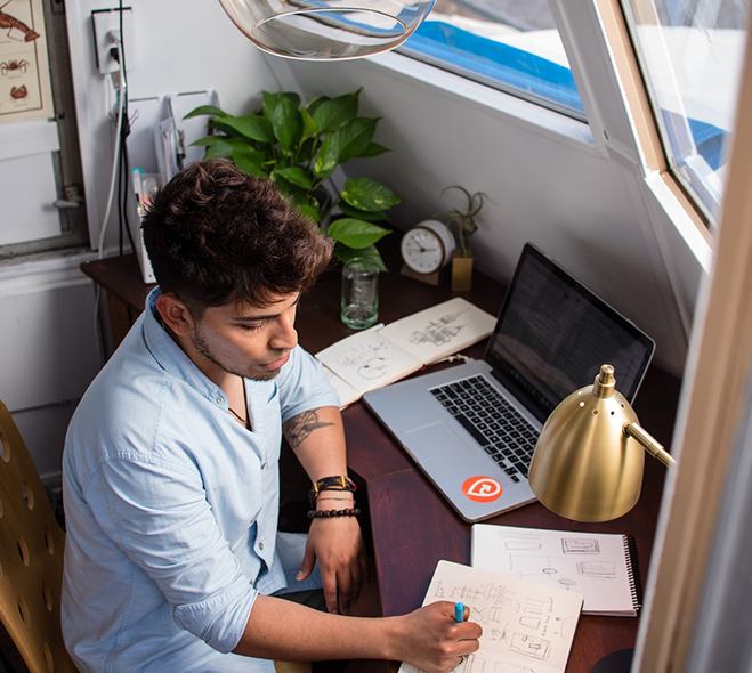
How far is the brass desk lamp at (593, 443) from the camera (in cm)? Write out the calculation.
Endpoints: (537, 499), (635, 412)
True size ≈ 13.9 cm
Size in pixels = √((635 - 537)² + (499 - 412)²) = 131 px
Focal length ≈ 750 px
Depth = focal length · true size / size in pixels = 750 · 13.9 / 131 = 79.6 cm
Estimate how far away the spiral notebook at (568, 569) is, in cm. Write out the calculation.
Endpoints: (471, 564), (639, 576)
True size ≈ 25.4 cm
Size in pixels = √((639 - 471)² + (576 - 564)²) = 168 px
Depth = focal length · true size / size in pixels = 750 · 25.4 / 168 = 113.4 cm
